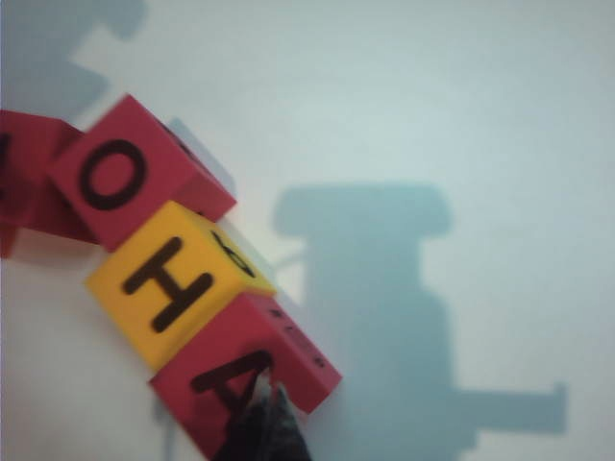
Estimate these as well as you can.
What's the forward offset of the yellow block seen at column 180, row 269 from the fingertips along the tool axis?
a: 76 mm b: 160 mm
Answer: a
How deep is the pink-red block seen at column 129, row 165 relative to the fingertips, in the gripper's pointing direction?
a: 51 mm b: 74 mm c: 109 mm d: 35 mm
Answer: c
From the jaws, how far left or right is the pink block seen at column 33, row 139?
a: 119 mm left b: 119 mm right
Answer: a
how much further does the gripper need to advance to be level with the pink block seen at column 33, row 139
a: 123 mm b: 234 mm c: 34 mm d: 65 mm
Answer: a
Sideways distance, fingertips to the yellow block seen at column 180, row 269?
a: 45 mm left b: 45 mm right
Answer: a
Which direction and how far sideways to align the fingertips with the pink-red block seen at column 129, row 165?
a: 71 mm left b: 71 mm right
Answer: a
